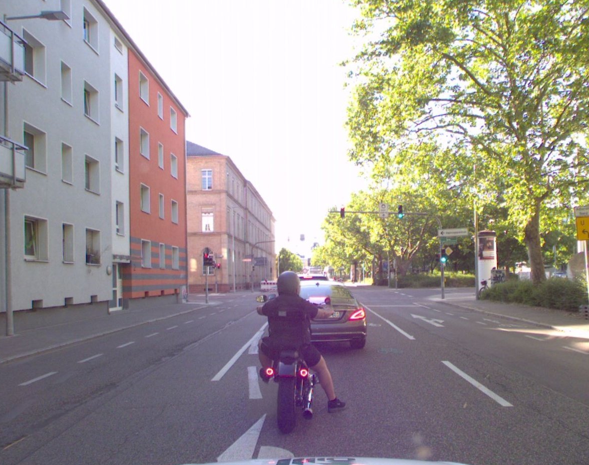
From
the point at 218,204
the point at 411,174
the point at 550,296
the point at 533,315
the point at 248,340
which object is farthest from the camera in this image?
the point at 218,204

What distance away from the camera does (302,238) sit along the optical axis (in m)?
52.2

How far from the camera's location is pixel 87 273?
18196 millimetres

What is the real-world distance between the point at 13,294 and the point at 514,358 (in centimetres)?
1297

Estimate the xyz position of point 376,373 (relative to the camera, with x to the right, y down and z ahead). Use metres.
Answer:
(1.27, 2.15, 7.28)

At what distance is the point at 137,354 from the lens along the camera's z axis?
10273 mm

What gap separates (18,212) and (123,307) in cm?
906

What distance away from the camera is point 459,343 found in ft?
34.2

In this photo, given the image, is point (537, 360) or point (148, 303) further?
point (148, 303)

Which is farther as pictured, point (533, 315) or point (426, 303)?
point (426, 303)

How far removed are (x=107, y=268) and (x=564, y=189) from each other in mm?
19262

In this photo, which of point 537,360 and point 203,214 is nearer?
point 537,360

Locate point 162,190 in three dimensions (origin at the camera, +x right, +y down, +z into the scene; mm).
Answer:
(-7308, -2263, 27580)

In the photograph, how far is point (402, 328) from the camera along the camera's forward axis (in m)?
13.5

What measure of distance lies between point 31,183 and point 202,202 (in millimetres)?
34478

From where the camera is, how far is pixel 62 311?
1666 centimetres

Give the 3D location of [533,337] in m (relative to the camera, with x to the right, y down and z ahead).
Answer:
(5.74, 2.50, 11.31)

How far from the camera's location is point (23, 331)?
14101 millimetres

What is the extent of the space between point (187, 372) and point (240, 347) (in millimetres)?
2967

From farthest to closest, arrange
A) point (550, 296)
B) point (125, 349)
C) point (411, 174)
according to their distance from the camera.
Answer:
point (411, 174)
point (550, 296)
point (125, 349)

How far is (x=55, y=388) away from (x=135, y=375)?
1.18 meters

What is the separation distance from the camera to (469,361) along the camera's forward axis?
8340mm

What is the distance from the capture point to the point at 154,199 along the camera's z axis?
2626cm
